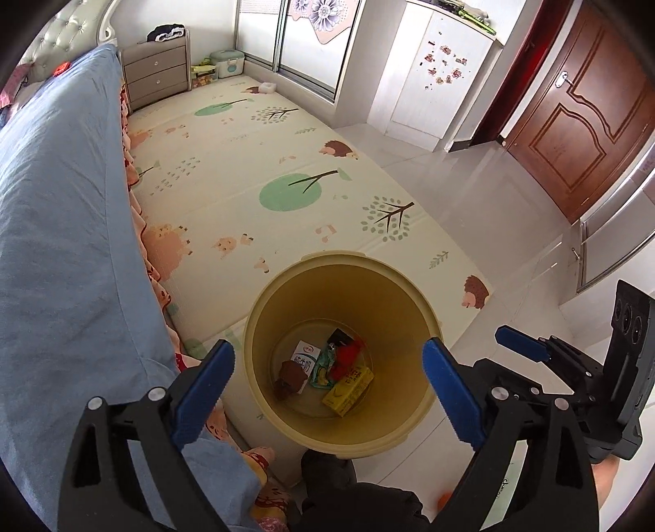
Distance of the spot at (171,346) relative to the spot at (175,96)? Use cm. Somewhere around 157.5cm.
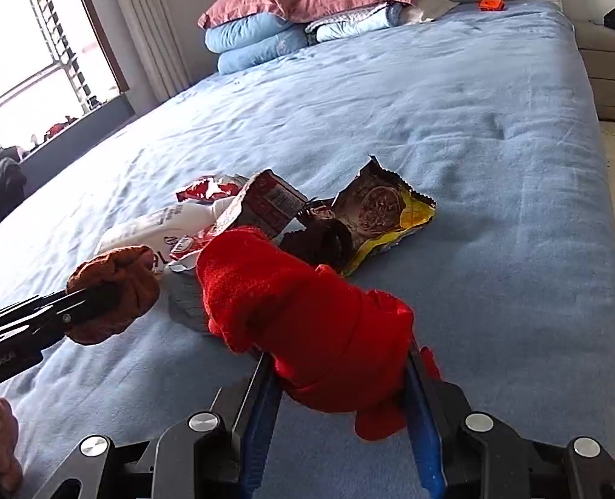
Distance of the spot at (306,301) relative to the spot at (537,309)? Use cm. Somewhere around 13.8cm.
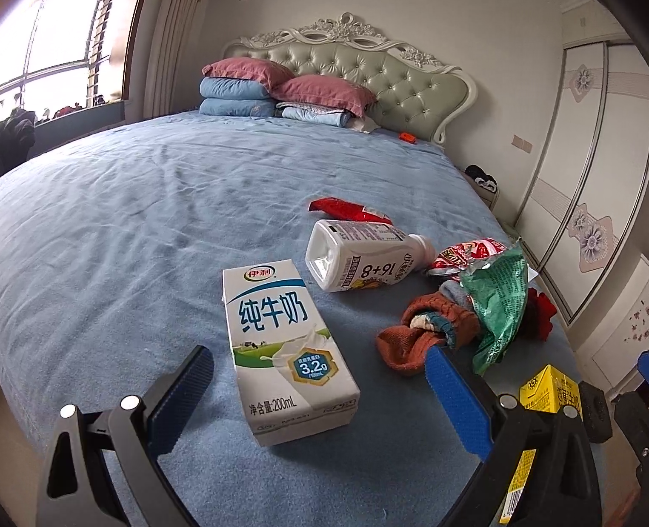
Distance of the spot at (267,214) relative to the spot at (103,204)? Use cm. Somewhere around 27.7cm.
